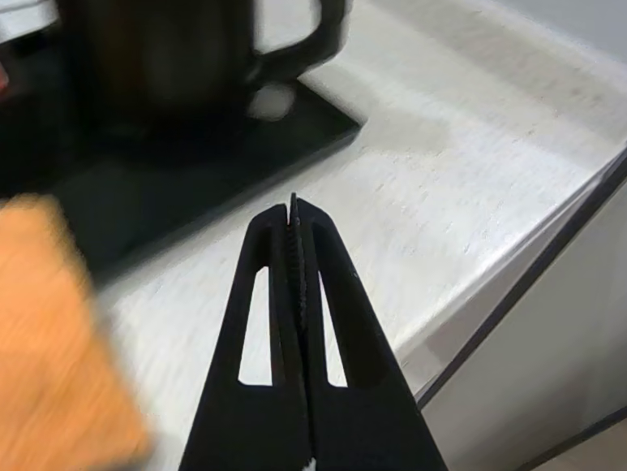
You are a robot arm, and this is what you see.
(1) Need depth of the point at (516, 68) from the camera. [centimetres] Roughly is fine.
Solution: 46
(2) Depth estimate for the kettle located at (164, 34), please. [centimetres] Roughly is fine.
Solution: 30
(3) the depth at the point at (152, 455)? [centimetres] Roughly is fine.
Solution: 24
